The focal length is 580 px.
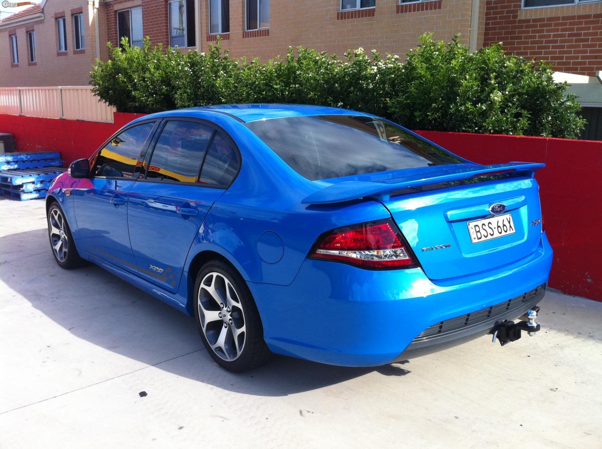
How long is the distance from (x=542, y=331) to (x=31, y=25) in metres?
26.4

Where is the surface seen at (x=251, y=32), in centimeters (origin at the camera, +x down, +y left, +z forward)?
(-462, 118, 1381)

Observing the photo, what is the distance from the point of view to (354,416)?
10.3 ft

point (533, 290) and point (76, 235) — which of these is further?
point (76, 235)

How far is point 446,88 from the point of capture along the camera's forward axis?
5898mm

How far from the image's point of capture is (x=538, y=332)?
14.1 feet

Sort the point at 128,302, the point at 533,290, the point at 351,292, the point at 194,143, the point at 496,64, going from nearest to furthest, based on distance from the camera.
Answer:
the point at 351,292
the point at 533,290
the point at 194,143
the point at 128,302
the point at 496,64

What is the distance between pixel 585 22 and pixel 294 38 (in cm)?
607

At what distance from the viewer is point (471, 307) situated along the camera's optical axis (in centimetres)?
296

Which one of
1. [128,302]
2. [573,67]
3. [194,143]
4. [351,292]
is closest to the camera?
[351,292]

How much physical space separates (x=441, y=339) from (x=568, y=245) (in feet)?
8.61

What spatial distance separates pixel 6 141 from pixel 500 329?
596 inches

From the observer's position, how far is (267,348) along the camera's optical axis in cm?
342

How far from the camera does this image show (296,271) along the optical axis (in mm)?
2953

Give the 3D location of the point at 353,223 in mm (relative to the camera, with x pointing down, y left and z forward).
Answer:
(-3, -255, 2773)

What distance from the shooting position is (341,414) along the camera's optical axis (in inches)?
124

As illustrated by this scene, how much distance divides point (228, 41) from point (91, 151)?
193 inches

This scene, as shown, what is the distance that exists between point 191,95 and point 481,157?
5.40 metres

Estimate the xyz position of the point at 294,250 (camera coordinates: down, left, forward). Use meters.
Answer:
(0.13, 0.03, 2.95)

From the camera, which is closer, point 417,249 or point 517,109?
point 417,249

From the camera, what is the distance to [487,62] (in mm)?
6012

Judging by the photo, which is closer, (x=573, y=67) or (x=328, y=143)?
(x=328, y=143)

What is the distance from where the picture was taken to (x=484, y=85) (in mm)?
6074
